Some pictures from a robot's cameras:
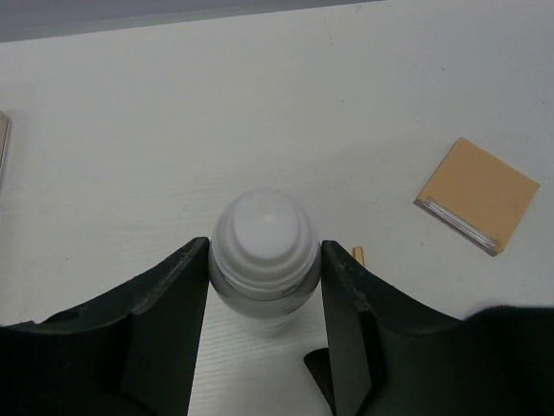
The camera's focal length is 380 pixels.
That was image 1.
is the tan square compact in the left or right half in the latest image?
right
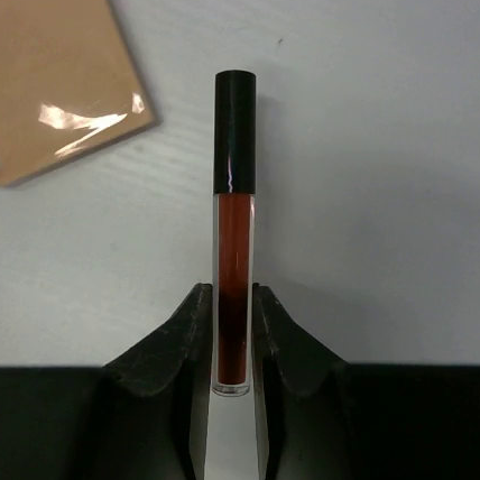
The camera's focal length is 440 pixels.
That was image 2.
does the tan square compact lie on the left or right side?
left
